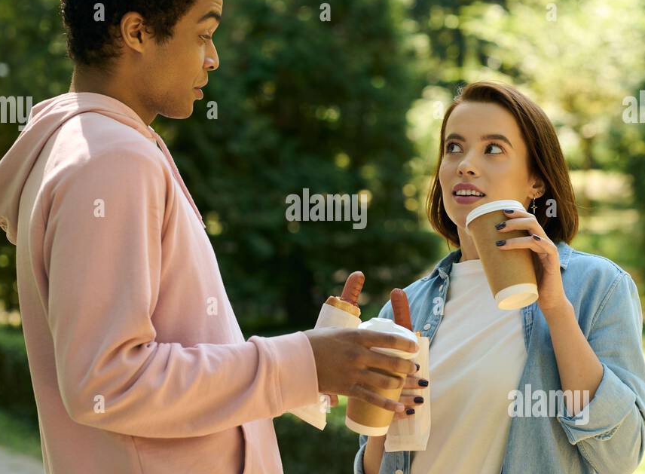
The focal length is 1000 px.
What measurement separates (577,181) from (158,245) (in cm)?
2224

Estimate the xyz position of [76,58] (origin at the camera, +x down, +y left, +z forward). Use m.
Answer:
(-0.38, 0.52, 2.10)

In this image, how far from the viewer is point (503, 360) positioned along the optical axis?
2512 millimetres

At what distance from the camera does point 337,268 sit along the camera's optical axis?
47.0 ft

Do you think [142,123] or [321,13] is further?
[321,13]

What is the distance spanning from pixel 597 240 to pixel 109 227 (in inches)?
713

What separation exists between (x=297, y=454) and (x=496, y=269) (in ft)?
18.4

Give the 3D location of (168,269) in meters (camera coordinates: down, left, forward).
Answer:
(0.06, 0.29, 1.90)

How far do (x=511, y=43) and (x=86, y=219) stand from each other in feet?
68.7

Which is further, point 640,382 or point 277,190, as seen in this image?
point 277,190

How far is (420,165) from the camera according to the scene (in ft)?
49.3

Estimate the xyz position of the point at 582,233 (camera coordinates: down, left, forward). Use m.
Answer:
(-0.07, -4.92, 18.84)

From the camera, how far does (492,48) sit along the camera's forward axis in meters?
27.1

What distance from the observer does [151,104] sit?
82.1 inches

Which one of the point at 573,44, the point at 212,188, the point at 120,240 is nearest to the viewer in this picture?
the point at 120,240

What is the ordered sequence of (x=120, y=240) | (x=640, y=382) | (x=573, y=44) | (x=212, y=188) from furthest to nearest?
(x=573, y=44)
(x=212, y=188)
(x=640, y=382)
(x=120, y=240)

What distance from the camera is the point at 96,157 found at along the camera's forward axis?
5.91 feet

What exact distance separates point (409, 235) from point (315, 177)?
5.31ft

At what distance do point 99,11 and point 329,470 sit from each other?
5.71 meters

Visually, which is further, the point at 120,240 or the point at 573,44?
the point at 573,44

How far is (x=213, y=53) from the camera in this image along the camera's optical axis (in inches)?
83.1

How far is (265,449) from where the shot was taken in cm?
208

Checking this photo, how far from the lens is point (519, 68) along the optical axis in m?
23.8
